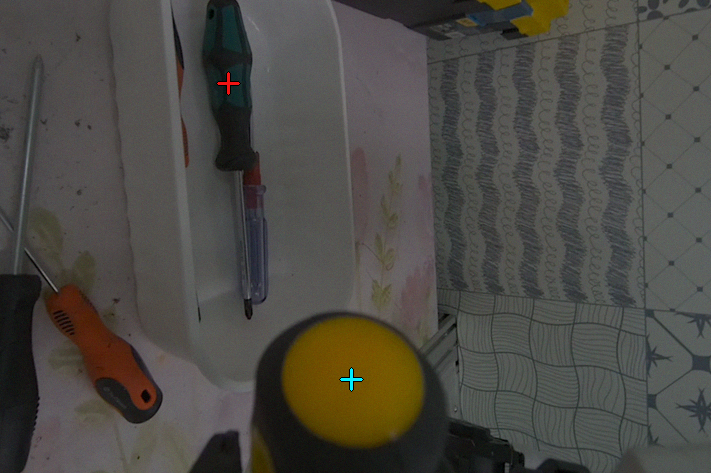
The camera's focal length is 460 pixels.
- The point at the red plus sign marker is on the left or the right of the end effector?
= left
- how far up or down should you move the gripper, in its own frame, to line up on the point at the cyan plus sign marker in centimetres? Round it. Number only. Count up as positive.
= 4
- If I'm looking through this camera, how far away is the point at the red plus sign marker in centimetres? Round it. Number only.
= 30
